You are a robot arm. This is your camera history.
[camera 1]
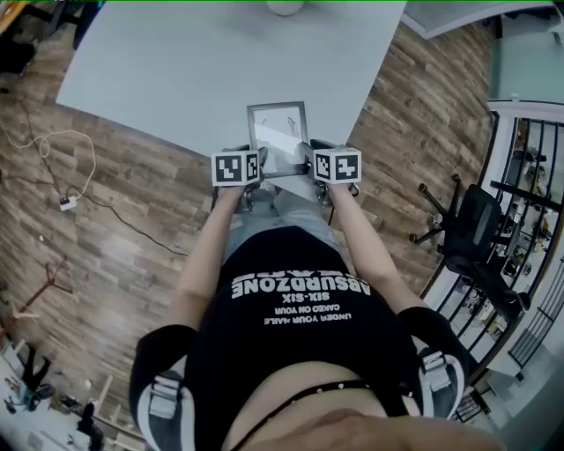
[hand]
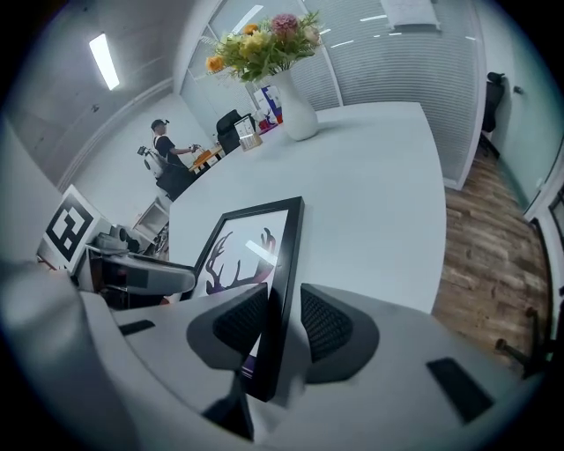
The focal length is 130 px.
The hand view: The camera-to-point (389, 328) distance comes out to 42 mm.
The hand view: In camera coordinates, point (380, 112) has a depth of 330 mm.
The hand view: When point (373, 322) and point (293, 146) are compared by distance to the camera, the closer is point (373, 322).
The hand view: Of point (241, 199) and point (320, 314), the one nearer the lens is point (320, 314).
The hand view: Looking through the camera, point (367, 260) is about 105 mm away.
